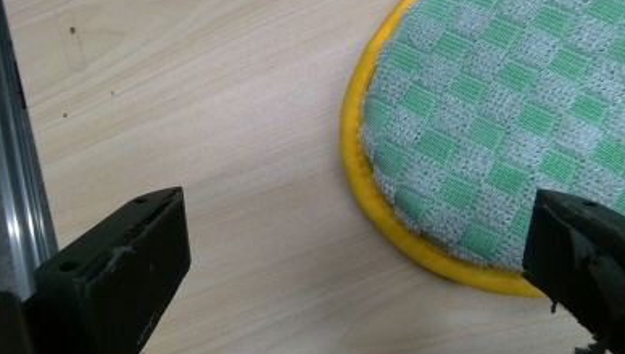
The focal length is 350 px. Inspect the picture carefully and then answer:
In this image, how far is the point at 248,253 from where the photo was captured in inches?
5.93

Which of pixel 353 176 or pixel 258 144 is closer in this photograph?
pixel 353 176

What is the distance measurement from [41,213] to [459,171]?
19.1 centimetres

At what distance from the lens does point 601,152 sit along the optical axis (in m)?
0.105

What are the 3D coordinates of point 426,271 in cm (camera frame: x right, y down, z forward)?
(4.5, 3.8, 13.7)

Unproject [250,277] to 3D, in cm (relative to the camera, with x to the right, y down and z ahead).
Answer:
(-2.6, 4.3, 14.9)

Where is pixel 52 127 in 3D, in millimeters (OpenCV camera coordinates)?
(-129, -24, 177)

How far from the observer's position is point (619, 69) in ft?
0.348

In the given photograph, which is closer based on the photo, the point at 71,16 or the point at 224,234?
the point at 224,234

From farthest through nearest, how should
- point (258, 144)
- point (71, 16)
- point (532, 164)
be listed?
1. point (71, 16)
2. point (258, 144)
3. point (532, 164)

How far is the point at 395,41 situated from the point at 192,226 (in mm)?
113

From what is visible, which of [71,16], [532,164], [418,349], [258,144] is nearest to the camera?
[532,164]

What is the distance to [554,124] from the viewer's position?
0.358ft

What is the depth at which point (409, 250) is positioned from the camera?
12.9cm

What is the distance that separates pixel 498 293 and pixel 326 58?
0.117 meters

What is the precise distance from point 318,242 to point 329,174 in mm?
29

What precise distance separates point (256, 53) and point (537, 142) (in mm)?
120

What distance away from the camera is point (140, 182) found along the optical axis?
16.4cm

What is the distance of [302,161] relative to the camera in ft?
0.499

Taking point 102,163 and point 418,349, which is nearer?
point 418,349

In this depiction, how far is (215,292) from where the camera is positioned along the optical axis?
0.494ft

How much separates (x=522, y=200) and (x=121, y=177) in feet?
0.547

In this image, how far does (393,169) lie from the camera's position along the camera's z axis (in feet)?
0.383
